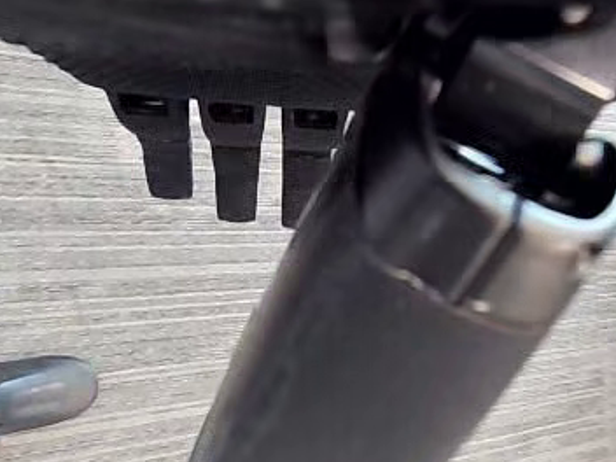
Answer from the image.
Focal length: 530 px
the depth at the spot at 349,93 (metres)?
0.080 metres
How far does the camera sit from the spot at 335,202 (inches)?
2.5 inches
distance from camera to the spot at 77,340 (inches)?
23.8 inches
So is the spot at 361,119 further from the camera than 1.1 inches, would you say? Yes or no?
Yes
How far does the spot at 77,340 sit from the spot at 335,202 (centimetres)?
61.2 centimetres
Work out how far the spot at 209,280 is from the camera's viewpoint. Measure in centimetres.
66.2 centimetres
